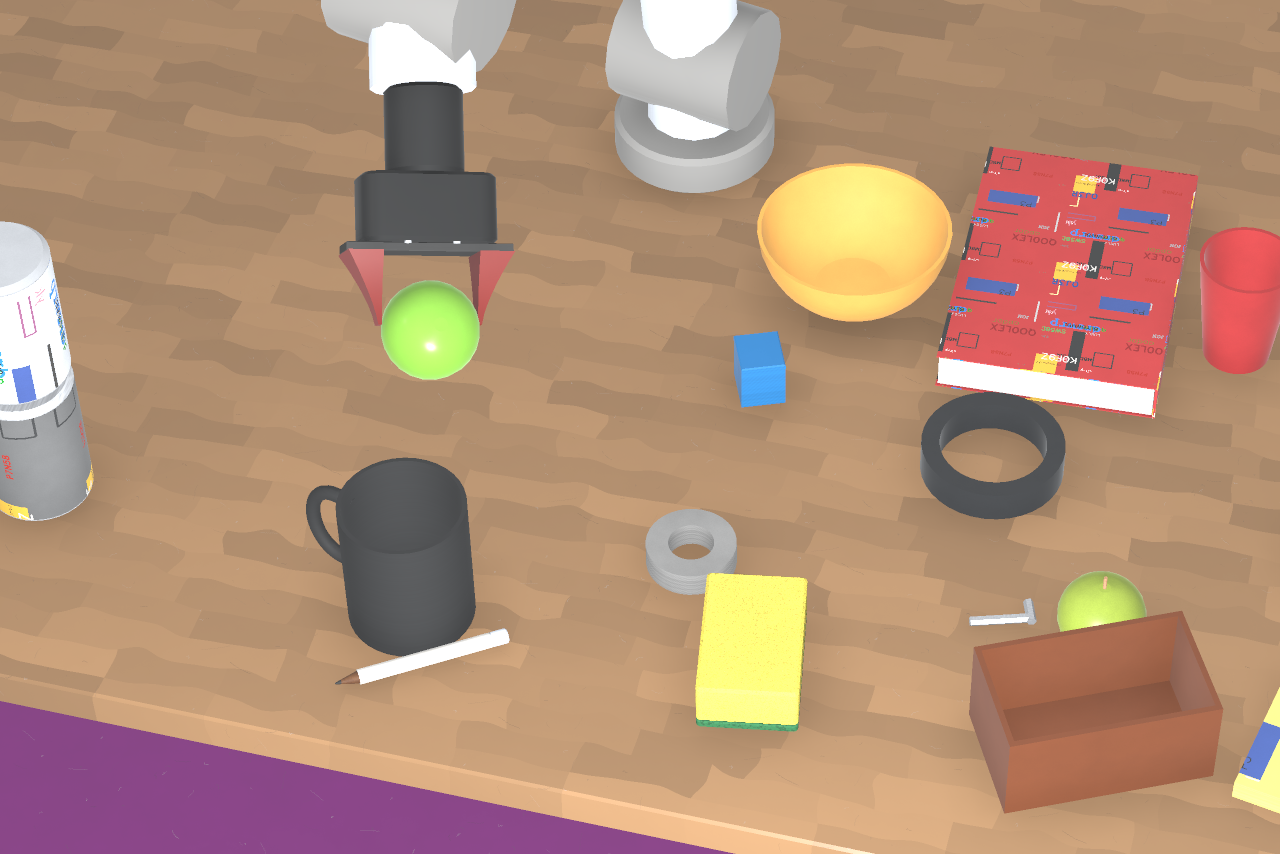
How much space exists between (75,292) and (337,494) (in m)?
0.382

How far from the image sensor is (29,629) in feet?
7.874

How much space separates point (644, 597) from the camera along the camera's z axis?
240.8cm

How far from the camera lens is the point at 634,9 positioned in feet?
8.664

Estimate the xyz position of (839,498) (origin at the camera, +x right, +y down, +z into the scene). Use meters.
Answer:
(0.141, 0.051, 2.469)

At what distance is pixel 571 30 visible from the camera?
2.835m

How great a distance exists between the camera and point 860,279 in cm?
261.8

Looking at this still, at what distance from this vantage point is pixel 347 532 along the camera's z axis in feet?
7.595

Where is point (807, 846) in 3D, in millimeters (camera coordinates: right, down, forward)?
(108, 271, 2261)

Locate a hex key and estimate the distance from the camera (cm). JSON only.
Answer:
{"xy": [1007, 618], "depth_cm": 238.0}

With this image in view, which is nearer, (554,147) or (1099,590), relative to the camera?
(1099,590)

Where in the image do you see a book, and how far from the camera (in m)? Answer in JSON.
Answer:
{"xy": [1068, 282], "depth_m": 2.574}

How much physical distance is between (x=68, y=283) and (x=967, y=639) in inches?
29.52

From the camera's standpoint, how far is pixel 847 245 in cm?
264.1

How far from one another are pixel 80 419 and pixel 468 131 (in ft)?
1.515

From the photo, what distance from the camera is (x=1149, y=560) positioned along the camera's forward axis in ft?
7.945

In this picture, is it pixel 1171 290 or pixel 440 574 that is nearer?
pixel 440 574

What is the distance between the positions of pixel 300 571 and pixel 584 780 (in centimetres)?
27.4

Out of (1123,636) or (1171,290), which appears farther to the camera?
(1171,290)
